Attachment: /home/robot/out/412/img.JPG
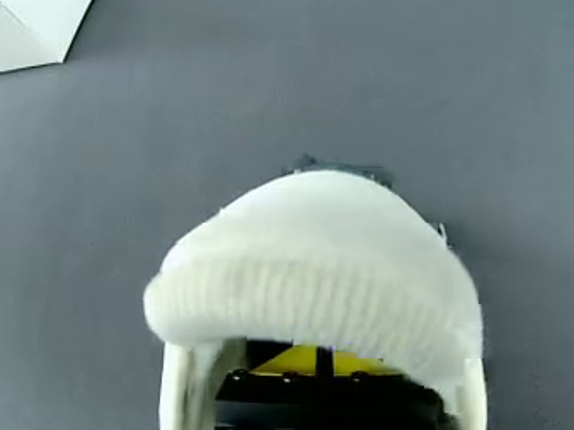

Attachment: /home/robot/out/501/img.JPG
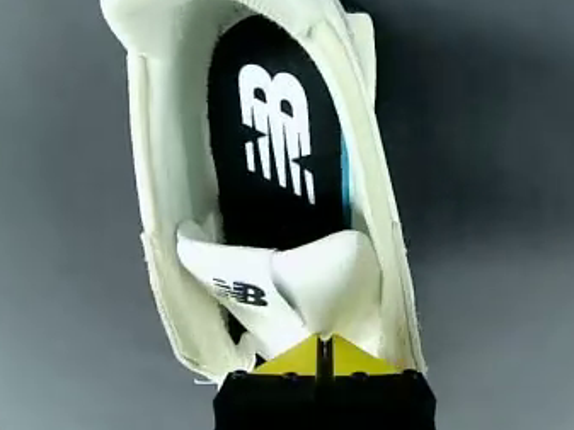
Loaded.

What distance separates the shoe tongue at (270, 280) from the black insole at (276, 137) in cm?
Approx. 7.0 centimeters.

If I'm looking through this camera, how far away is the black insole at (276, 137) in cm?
Approx. 14.4 centimeters.

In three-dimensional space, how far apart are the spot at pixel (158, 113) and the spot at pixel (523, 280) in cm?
Approx. 21.8 centimeters.

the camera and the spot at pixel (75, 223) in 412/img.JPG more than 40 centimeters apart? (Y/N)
N.

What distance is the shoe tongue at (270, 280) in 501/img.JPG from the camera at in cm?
Approx. 9.4 centimeters.

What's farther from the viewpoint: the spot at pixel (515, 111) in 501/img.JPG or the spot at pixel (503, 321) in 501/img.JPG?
The spot at pixel (503, 321) in 501/img.JPG.

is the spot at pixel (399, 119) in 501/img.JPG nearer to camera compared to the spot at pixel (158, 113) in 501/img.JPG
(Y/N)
N.

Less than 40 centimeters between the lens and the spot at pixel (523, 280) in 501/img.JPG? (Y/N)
Y.

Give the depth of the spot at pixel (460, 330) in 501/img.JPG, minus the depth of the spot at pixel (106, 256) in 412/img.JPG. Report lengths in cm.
4.2 centimeters.

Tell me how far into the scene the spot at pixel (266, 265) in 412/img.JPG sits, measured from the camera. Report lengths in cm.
Approx. 6.1 centimeters.

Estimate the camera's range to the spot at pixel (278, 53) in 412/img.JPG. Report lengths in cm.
Approx. 16.6 centimeters.

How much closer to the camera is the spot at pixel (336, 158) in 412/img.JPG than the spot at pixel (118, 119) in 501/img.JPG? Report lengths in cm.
3.4 centimeters.

